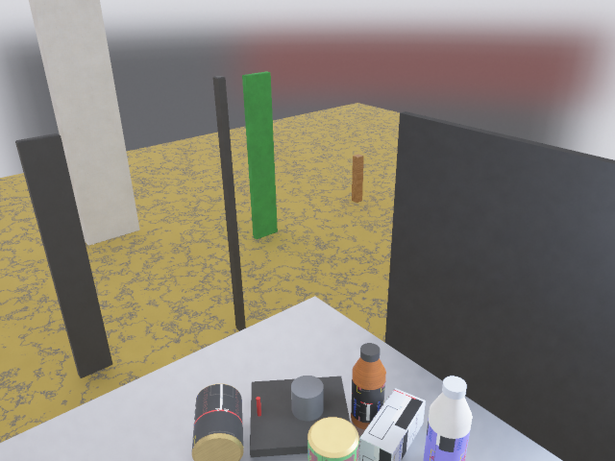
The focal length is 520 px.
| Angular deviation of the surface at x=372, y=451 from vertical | 0 deg |
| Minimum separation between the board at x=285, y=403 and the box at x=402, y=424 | 1.6 cm |
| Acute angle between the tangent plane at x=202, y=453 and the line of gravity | 0 deg |
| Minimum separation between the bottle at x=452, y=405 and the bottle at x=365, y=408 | 9.1 cm |
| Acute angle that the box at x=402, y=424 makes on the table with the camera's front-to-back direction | 34 deg |
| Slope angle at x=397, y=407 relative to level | 0 deg |
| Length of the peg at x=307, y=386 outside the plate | 4.8 cm |
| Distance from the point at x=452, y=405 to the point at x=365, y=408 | 17.2 cm |
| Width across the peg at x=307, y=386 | 5.2 cm |
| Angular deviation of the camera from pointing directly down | 64 deg |
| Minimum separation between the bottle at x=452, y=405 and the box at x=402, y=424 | 3.1 cm |
